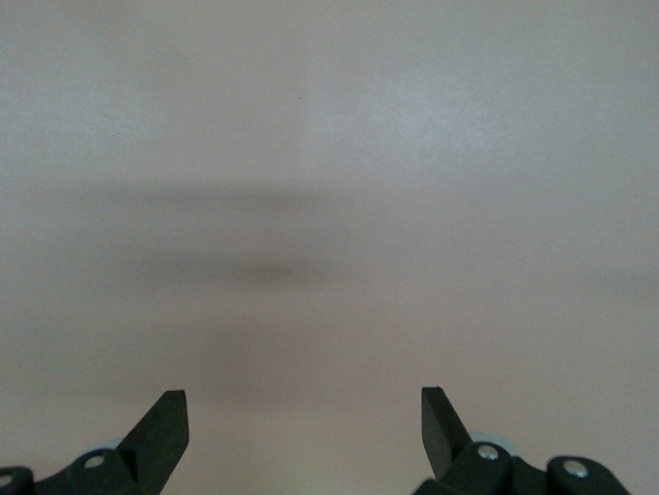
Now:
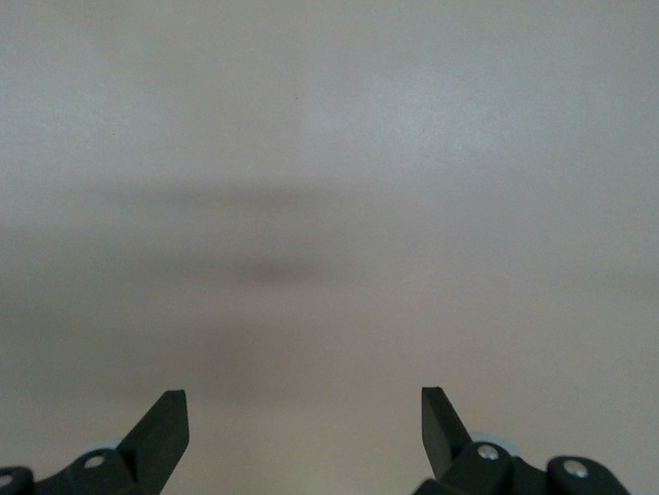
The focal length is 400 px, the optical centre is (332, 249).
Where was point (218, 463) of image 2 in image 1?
[219, 461]
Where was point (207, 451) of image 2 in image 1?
[208, 449]
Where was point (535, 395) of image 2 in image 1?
[536, 395]
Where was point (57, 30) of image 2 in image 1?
[62, 30]
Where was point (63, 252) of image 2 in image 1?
[66, 250]
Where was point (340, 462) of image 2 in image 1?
[341, 461]
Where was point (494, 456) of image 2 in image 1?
on the gripper
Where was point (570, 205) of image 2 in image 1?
[571, 206]
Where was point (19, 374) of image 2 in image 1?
[21, 372]
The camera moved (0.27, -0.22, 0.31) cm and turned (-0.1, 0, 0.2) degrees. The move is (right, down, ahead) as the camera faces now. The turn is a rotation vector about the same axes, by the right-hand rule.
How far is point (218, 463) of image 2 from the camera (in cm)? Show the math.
Match in image 1: (219, 461)
Lens distortion: small
Without the rotation = (219, 461) rotated by (0.1, 0, -0.2) degrees = (220, 460)
Parallax in y = 460 - 463 = -3 px, too small to triangulate
Depth ≈ 63.5 cm
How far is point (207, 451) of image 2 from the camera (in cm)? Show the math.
Match in image 1: (208, 449)
Lens distortion: small
Without the rotation = (208, 449) rotated by (0.1, 0, -0.2) degrees = (209, 449)
Parallax in x = 209 - 207 = 2 px, too small to triangulate
Depth ≈ 63.1 cm
